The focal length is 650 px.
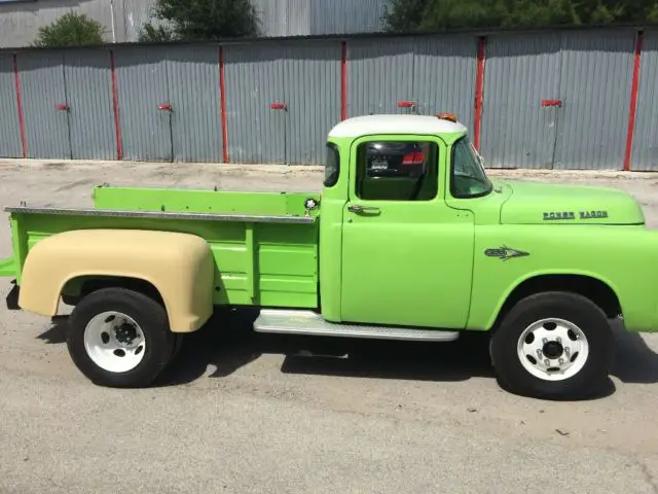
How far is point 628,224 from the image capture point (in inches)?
193

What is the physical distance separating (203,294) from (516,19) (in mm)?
34973

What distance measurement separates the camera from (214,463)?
4.12 m

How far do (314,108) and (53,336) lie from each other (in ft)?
43.6

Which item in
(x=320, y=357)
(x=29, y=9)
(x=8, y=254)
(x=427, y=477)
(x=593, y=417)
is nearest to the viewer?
(x=427, y=477)

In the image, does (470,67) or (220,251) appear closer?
(220,251)

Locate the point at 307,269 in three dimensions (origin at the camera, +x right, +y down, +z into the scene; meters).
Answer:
(-0.17, 0.18, 5.20)

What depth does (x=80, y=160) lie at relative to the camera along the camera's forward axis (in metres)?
20.8

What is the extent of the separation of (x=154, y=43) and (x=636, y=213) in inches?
669

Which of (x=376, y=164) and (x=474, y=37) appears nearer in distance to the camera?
(x=376, y=164)

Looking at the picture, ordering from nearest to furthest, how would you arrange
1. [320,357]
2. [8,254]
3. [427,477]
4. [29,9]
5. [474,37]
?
[427,477] → [320,357] → [8,254] → [474,37] → [29,9]

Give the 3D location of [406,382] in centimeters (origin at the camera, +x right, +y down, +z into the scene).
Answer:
(63, 109, 527)

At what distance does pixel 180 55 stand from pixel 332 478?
17.4 metres

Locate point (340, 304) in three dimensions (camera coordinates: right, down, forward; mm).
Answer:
(91, 441, 5043)

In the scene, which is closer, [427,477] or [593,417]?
[427,477]

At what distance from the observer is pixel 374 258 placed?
493cm

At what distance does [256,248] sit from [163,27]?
41.3m

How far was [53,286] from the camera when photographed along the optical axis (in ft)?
16.6

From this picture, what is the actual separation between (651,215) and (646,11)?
2547 cm

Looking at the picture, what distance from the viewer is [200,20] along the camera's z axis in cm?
3928

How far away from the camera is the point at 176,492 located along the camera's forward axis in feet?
12.5

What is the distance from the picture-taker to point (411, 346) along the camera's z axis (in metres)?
6.01

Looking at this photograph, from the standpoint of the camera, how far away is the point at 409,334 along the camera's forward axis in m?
4.96
